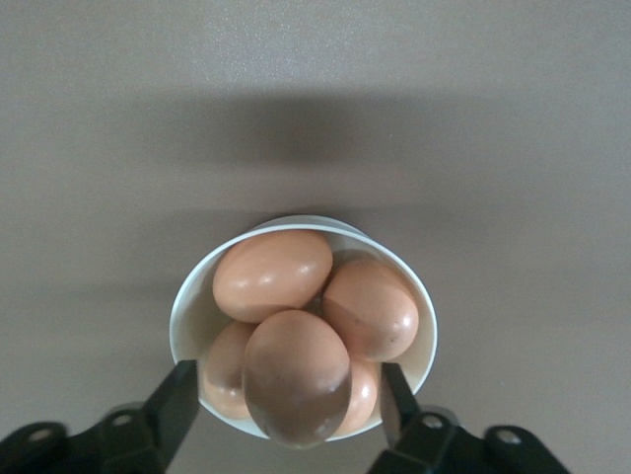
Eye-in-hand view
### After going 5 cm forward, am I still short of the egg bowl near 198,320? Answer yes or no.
No.

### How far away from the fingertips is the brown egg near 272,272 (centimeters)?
About 4.6 cm.

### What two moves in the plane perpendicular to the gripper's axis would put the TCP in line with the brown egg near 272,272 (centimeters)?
Left by 0.9 cm, then up by 4.5 cm.

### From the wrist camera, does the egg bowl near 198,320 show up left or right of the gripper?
Left.

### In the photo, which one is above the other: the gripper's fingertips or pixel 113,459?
The gripper's fingertips.

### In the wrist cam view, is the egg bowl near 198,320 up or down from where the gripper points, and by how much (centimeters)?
Up by 1.7 cm.

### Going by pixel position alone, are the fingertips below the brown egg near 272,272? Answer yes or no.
Yes.

